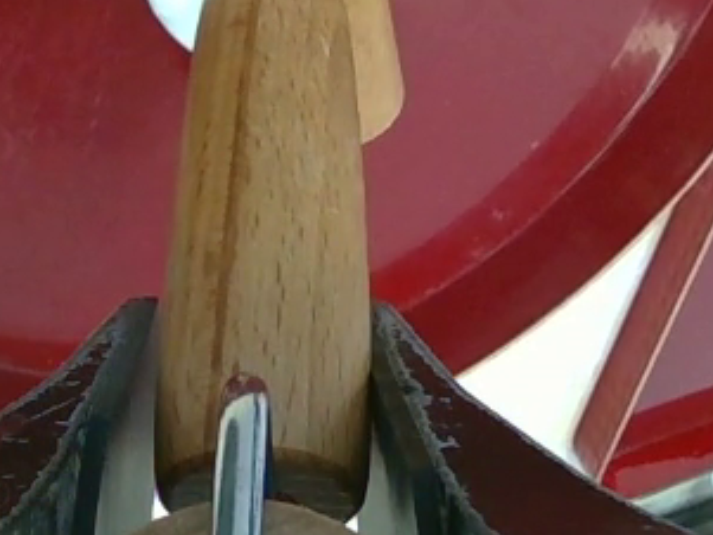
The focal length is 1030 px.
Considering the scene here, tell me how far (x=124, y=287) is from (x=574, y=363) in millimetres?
203

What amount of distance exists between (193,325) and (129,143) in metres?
0.11

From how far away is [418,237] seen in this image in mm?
295

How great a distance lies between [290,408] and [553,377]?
11.85 inches

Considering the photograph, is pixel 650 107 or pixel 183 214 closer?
pixel 183 214

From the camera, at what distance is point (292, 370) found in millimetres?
113

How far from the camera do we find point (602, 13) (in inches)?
11.03

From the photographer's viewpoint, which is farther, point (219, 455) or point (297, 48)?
point (297, 48)

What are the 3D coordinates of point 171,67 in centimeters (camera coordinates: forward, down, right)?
(21.7, -4.3, -4.0)

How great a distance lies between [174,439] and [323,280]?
0.131 feet

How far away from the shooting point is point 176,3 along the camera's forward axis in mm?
188

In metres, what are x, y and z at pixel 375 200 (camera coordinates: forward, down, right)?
(0.276, -0.019, 0.005)

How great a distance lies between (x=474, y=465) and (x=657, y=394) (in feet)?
1.26

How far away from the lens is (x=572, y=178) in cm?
31.0

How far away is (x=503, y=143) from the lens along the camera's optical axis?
290 mm

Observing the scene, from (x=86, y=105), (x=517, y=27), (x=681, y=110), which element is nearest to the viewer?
(x=86, y=105)

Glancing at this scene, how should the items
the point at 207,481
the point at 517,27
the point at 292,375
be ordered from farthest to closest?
the point at 517,27, the point at 292,375, the point at 207,481

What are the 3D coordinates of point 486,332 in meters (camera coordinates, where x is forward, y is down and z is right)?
(0.303, 0.018, 0.037)

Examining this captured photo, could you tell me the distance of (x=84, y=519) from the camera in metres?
0.07

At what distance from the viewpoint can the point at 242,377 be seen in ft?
0.36

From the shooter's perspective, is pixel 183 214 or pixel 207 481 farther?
pixel 183 214

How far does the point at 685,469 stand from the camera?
469mm

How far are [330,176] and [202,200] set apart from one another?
0.060 ft
